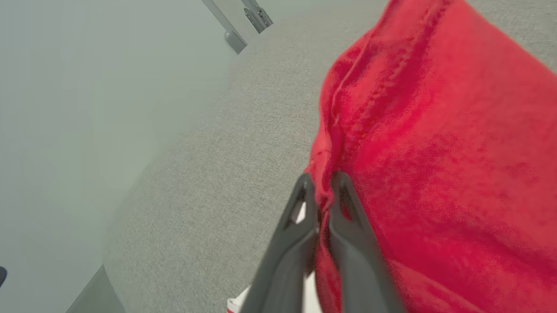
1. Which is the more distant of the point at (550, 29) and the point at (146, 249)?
the point at (146, 249)
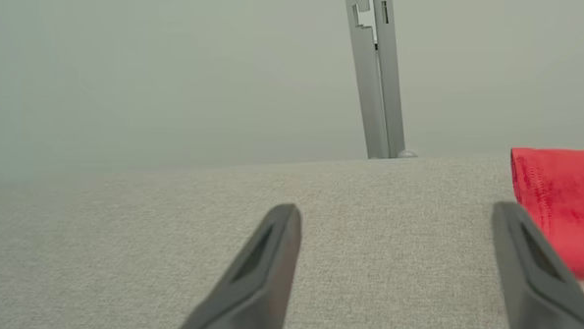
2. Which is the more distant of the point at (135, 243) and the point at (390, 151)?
the point at (390, 151)
